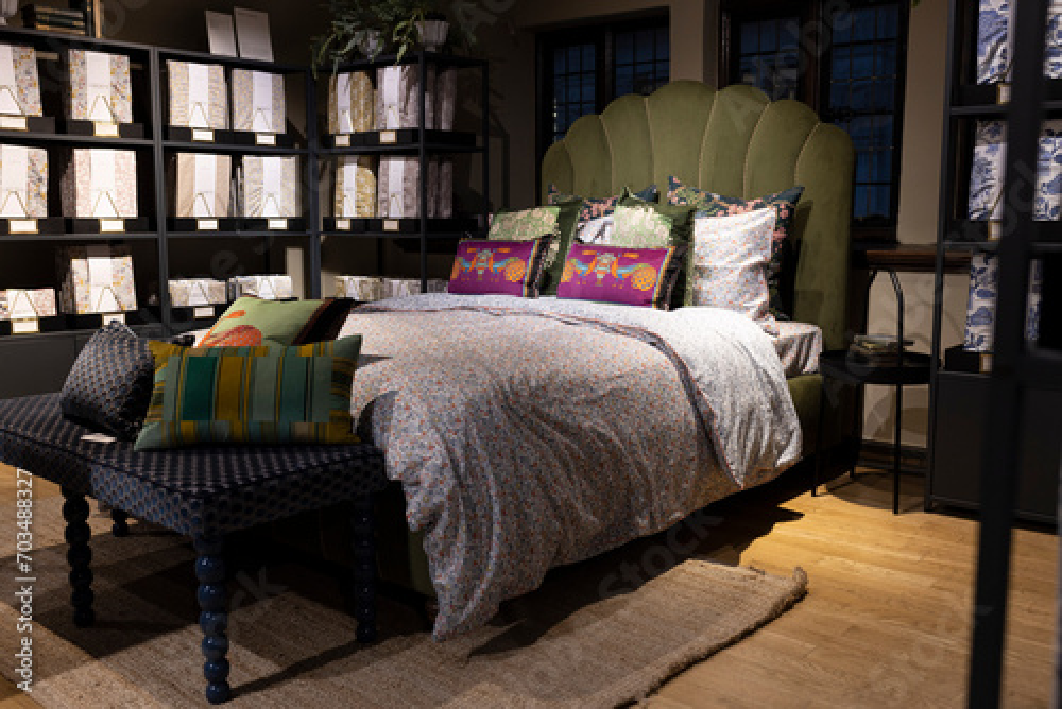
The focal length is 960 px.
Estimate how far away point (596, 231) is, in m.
3.97
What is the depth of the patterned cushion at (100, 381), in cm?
238.9
